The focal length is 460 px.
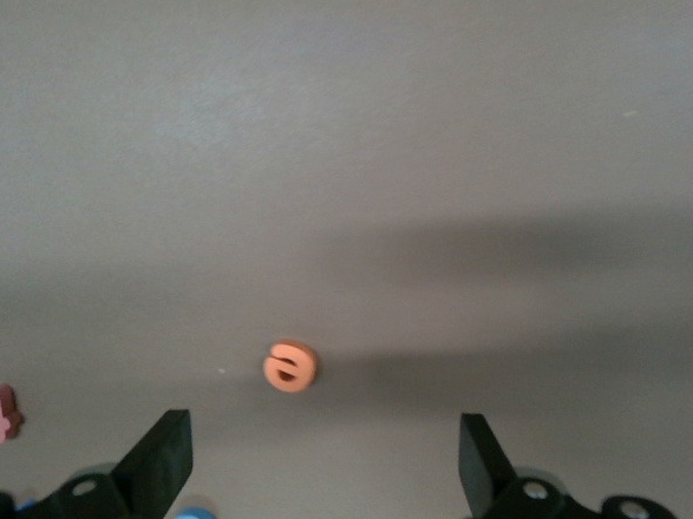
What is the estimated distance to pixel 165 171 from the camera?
0.231 metres

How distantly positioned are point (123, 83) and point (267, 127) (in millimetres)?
75

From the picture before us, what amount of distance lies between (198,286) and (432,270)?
0.121 metres

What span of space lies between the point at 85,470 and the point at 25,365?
0.230 feet

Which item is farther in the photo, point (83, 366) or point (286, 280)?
point (83, 366)

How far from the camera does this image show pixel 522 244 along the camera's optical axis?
0.219 metres

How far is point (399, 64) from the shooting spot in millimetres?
210

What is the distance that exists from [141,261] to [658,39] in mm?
268

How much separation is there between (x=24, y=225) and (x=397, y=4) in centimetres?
22.1

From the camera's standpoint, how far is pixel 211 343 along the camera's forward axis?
0.246 m

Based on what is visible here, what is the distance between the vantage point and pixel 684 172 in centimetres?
20.5

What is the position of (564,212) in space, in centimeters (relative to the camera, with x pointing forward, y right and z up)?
(21.4, 10.4, 2.2)

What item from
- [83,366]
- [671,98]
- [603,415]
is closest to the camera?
[671,98]

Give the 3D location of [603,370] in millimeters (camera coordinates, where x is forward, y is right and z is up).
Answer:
(227, 131, -57)

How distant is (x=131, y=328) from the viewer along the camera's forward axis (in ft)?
0.817

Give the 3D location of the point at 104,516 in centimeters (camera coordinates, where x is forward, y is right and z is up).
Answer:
(9.8, -5.2, -5.5)

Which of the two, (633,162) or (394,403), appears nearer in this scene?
(633,162)

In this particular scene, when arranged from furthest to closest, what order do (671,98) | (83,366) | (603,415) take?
(83,366) > (603,415) > (671,98)

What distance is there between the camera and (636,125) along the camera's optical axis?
204mm

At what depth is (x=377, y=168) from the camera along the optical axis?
8.64 inches

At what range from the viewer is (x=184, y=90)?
222 mm

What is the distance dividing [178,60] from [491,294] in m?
0.190
